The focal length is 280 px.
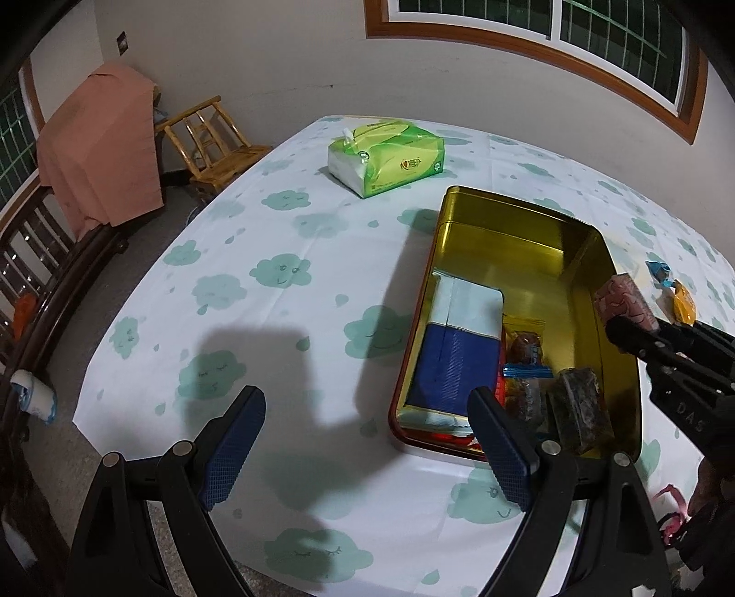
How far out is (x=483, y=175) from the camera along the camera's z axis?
1.168 ft

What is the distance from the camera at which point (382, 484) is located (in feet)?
0.516

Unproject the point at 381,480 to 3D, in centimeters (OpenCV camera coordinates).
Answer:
(1.0, 10.7, 15.9)

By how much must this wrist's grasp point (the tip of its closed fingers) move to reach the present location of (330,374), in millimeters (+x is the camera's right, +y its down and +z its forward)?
(-26, 11, 73)

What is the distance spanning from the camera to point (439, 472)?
0.158 metres

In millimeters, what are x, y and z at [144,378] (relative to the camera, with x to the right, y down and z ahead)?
(-212, 63, 204)

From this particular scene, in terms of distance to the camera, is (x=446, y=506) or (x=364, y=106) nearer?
(x=446, y=506)

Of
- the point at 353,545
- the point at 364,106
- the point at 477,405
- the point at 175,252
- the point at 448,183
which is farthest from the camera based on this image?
the point at 364,106

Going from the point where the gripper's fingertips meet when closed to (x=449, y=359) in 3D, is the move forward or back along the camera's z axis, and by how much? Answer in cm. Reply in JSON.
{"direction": "forward", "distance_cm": 4.1}

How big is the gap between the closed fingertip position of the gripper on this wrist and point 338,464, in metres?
0.076

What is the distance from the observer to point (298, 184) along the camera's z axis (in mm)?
360

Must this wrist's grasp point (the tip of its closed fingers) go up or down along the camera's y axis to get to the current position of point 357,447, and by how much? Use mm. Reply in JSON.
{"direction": "down", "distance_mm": 55}

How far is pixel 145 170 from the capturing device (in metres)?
1.220

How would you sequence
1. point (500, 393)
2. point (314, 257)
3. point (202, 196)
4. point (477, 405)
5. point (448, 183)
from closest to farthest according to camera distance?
1. point (477, 405)
2. point (500, 393)
3. point (314, 257)
4. point (448, 183)
5. point (202, 196)

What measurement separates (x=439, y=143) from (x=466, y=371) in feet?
0.987

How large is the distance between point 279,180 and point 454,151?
288 millimetres

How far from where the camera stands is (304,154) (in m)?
0.421

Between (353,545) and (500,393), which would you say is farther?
(500,393)

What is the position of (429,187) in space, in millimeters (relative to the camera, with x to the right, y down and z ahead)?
(82, -162, 336)

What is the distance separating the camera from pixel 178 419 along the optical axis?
18.3 centimetres

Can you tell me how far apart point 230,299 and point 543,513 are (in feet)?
0.902

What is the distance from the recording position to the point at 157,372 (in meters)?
0.208

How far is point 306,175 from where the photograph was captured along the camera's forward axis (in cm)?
37.4

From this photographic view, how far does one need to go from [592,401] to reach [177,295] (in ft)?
1.282

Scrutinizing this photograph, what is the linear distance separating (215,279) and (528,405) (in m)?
0.303

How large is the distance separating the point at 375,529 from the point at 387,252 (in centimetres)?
23.5

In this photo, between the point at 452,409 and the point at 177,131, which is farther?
the point at 177,131
